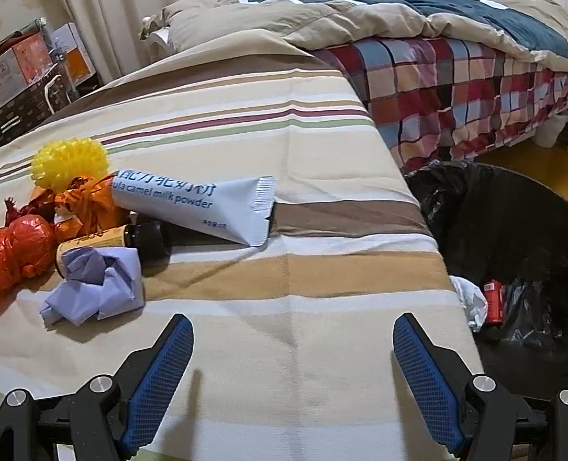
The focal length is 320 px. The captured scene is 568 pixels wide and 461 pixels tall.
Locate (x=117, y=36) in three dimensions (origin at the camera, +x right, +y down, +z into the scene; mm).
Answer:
(-1009, -1163, 1491)

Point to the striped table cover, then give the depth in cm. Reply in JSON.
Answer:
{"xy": [293, 234], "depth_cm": 16.9}

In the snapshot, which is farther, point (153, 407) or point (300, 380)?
point (300, 380)

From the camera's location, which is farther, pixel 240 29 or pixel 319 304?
pixel 240 29

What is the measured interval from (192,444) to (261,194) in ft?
0.42

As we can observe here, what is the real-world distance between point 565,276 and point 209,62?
0.51 meters

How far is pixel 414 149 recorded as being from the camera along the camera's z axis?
678 millimetres

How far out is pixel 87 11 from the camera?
1.29 metres

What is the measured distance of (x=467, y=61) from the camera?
0.61 m

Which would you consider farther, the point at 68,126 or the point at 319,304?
the point at 68,126

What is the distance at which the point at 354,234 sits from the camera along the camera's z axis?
164 mm

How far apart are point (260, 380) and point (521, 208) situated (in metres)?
0.34

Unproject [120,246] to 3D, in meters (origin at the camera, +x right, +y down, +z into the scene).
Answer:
(-0.086, 0.008, 0.155)

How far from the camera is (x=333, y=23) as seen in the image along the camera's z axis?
45.6 centimetres

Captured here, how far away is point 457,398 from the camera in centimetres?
6.6

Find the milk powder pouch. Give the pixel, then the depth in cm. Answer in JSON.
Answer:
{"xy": [199, 208], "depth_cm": 16.2}

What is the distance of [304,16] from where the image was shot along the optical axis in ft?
1.45

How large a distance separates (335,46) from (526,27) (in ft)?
2.71

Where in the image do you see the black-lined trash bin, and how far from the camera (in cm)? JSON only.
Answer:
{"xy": [555, 234], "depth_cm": 26.8}

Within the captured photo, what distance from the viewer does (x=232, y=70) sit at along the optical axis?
0.37 m
